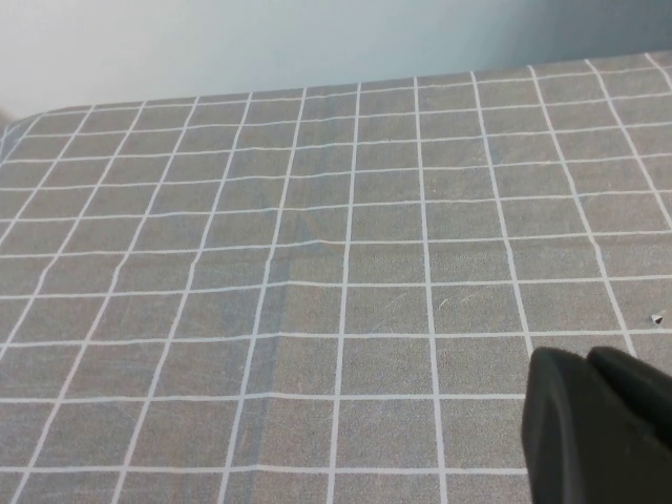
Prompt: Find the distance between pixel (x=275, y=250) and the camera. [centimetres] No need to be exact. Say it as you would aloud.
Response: forty-three centimetres

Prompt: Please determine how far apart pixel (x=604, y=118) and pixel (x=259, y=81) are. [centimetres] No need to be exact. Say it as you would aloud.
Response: thirty-five centimetres

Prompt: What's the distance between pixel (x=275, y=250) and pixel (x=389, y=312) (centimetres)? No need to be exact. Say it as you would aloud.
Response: ten centimetres

